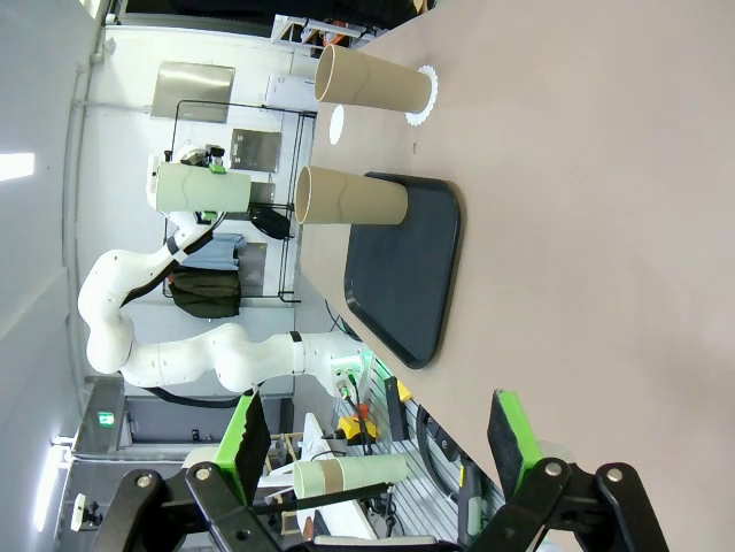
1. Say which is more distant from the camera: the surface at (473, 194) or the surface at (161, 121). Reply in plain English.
I think the surface at (161, 121).
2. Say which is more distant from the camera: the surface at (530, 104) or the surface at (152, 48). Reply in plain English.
I think the surface at (152, 48).
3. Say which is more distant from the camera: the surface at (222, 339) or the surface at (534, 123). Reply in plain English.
I think the surface at (222, 339).
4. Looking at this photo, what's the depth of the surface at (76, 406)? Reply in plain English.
Roughly 3.654 m from the viewpoint.
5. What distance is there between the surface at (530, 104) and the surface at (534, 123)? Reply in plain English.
approx 0.025 m
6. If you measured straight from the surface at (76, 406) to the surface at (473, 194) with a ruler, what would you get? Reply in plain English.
Around 4.822 m.
